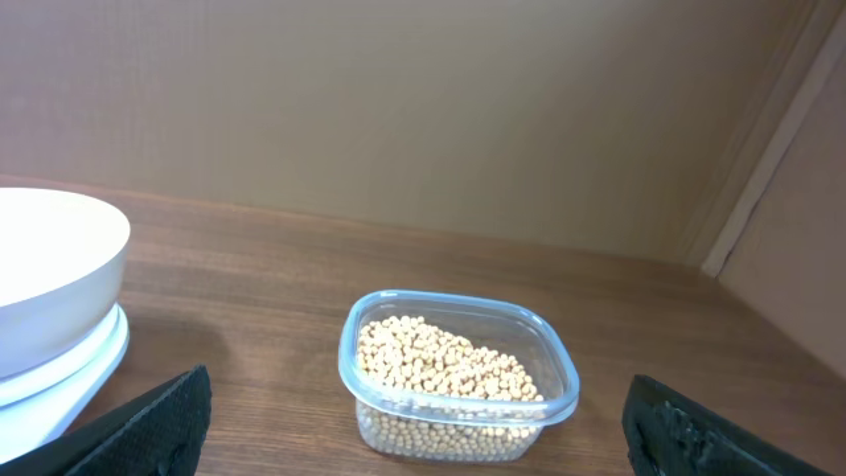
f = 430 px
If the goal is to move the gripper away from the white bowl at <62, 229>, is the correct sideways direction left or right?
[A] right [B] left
[A]
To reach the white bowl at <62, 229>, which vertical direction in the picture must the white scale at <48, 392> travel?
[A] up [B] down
[A]
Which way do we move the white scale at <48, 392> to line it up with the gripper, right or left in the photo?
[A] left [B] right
[B]
